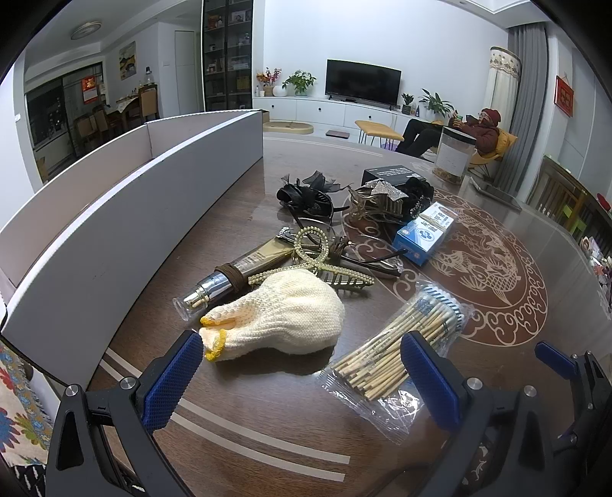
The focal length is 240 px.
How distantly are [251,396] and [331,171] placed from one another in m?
0.37

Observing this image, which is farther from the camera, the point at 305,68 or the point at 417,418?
the point at 305,68

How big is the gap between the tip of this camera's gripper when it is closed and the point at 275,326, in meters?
0.01

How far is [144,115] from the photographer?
2663mm

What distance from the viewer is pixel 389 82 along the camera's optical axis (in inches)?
77.39

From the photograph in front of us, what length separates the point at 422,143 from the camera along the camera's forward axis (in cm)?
146.2

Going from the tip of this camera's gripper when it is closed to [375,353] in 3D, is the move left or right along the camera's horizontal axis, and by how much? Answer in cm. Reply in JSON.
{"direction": "right", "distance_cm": 5.2}

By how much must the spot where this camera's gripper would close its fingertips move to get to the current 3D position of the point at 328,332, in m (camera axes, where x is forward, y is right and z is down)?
(0.010, 0.018, 0.006)

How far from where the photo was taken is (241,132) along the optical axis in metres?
0.32

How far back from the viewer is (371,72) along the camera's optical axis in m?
1.95

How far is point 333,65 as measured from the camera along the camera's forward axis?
79.37 inches

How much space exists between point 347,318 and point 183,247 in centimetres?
18.7

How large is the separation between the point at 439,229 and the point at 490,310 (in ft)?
0.37

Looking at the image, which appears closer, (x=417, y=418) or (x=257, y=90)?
(x=417, y=418)

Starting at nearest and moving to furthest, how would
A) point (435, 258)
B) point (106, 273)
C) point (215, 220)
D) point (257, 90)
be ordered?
1. point (106, 273)
2. point (435, 258)
3. point (215, 220)
4. point (257, 90)

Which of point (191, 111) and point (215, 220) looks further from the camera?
point (191, 111)

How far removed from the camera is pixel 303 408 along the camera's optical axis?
5.31 inches

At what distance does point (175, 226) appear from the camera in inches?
8.95

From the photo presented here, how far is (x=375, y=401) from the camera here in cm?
13.6

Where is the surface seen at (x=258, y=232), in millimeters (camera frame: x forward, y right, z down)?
(260, -46, -37)

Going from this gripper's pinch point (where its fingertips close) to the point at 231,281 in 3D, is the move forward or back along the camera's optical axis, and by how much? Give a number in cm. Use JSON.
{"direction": "forward", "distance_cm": 5.2}

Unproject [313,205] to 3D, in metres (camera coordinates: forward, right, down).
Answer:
(0.266, 0.016, -0.069)

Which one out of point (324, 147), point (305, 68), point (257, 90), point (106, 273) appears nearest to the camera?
point (106, 273)

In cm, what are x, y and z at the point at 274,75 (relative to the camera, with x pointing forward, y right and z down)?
(227.1, -32.1, -241.8)

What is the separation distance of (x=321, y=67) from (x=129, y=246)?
10.037ft

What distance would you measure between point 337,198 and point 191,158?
0.664ft

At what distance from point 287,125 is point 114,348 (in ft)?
9.30
